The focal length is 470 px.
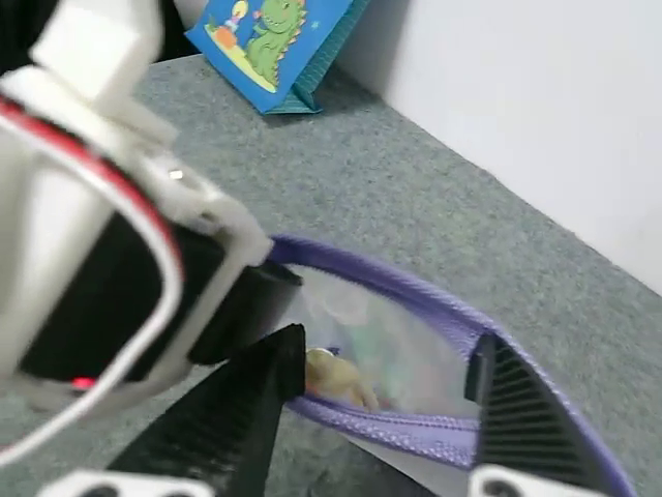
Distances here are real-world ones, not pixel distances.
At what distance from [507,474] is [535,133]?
1.447 ft

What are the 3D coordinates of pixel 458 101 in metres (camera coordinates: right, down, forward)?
(0.128, -0.161, 0.510)

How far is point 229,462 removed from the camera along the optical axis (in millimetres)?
81

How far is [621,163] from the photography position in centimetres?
40.6

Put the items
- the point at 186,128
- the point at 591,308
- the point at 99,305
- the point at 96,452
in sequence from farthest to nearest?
the point at 186,128
the point at 591,308
the point at 96,452
the point at 99,305

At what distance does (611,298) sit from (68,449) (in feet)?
1.341

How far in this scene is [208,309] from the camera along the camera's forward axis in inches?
4.30

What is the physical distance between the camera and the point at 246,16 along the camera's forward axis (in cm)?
53.8

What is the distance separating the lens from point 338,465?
11.01 inches

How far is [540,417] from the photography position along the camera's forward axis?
0.092m

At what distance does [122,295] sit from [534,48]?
1.467ft

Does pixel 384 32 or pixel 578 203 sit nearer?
pixel 578 203

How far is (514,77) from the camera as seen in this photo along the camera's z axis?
454mm

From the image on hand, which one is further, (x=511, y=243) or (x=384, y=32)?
(x=384, y=32)

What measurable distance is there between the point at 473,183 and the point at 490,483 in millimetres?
425

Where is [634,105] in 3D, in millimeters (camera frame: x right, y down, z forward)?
(240, -118, 382)

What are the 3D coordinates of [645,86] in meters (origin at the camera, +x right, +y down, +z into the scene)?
(0.243, -0.129, 0.371)

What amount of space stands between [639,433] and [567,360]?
6.3 cm

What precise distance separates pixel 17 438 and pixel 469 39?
1.634 ft

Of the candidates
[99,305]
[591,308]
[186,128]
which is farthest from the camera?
[186,128]

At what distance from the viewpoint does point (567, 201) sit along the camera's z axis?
45.7 cm

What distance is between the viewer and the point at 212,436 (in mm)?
86
